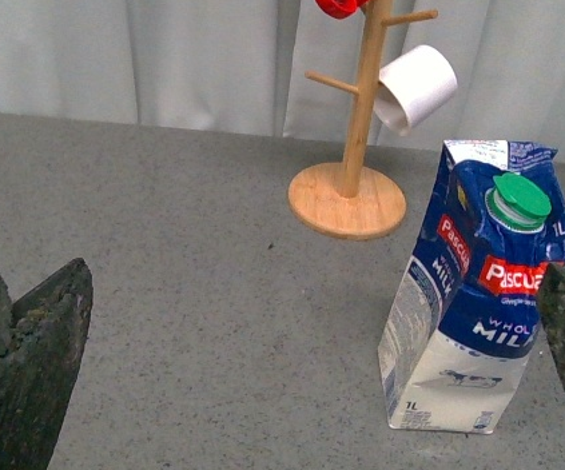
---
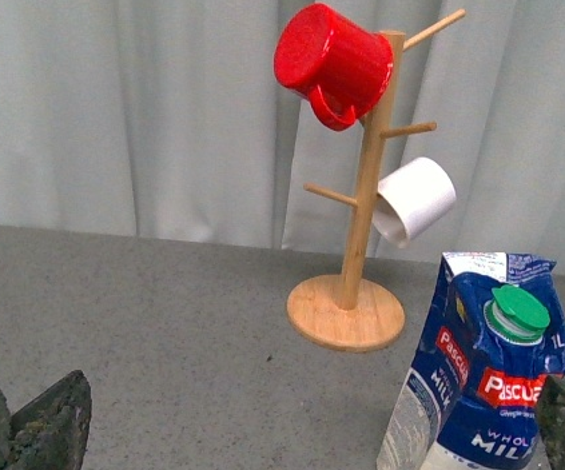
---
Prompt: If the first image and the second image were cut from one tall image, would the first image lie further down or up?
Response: Down

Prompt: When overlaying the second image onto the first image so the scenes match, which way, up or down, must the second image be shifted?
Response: Up

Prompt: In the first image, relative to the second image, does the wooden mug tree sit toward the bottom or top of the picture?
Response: Top

